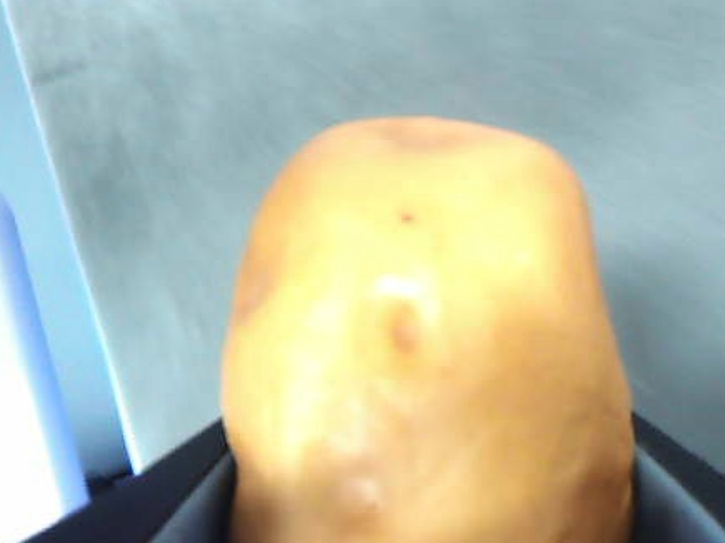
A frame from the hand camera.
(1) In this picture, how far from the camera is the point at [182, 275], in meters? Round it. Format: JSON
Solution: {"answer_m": 0.26}
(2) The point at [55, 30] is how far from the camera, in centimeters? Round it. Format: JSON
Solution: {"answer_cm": 29}
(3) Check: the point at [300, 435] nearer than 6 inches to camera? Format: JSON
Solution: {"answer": true}
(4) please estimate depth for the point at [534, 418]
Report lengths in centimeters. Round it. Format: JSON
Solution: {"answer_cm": 10}
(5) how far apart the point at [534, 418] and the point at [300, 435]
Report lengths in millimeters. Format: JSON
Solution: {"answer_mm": 32}
